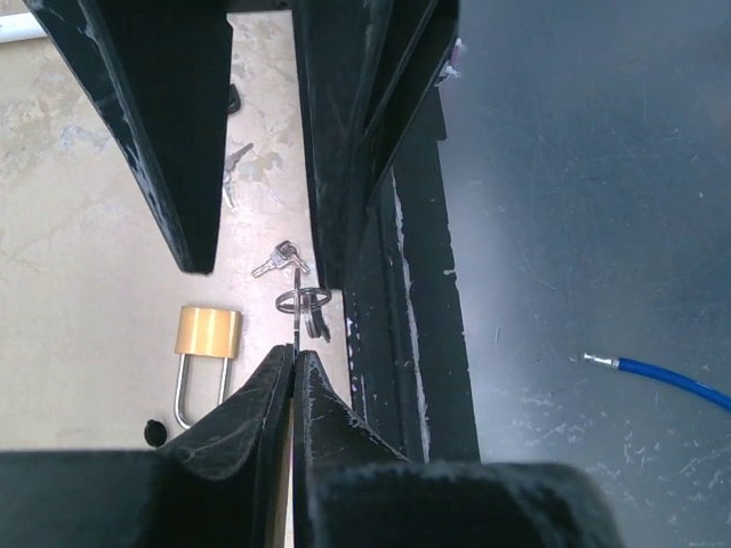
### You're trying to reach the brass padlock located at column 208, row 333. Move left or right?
I'm going with left.

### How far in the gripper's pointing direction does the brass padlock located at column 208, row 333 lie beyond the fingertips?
Looks like 18.5 cm.

